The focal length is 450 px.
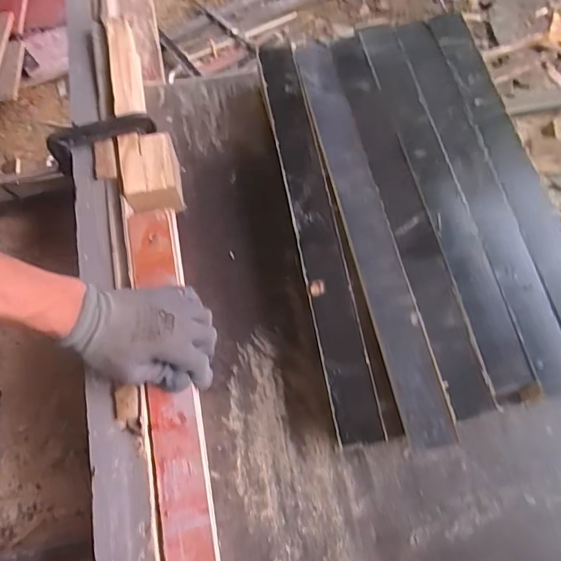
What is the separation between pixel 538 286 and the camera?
1.628 ft

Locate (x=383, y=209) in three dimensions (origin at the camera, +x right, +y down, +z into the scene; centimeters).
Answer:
(12.1, -8.4, 53.1)

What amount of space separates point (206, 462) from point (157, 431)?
6.6 cm

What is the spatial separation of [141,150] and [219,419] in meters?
0.339

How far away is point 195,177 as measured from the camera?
0.624 meters

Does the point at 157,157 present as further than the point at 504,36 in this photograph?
No

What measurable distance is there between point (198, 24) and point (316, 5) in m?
0.431

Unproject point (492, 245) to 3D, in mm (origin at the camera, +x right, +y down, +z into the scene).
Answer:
(240, -39, 509)

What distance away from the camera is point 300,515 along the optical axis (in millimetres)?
480

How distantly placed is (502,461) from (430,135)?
0.390 metres

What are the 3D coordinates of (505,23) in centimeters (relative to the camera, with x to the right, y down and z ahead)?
(83.0, -95.0, 165.9)

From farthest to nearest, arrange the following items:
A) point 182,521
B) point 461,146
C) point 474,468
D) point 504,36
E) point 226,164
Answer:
point 504,36 > point 226,164 > point 461,146 > point 474,468 > point 182,521

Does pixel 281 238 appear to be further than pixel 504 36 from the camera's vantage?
No

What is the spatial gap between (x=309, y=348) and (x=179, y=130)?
1.205ft

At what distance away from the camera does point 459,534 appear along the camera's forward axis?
1.548 ft

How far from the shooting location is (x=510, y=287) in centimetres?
49.6

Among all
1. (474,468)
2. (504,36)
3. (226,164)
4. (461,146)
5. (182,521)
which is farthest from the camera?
(504,36)

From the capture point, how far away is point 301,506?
0.483 metres

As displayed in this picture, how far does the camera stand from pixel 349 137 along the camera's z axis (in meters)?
0.560

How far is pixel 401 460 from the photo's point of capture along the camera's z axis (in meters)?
0.496

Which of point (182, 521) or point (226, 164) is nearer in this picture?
point (182, 521)

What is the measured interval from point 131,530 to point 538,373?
1.432 ft

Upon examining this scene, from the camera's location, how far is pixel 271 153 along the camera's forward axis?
2.010ft
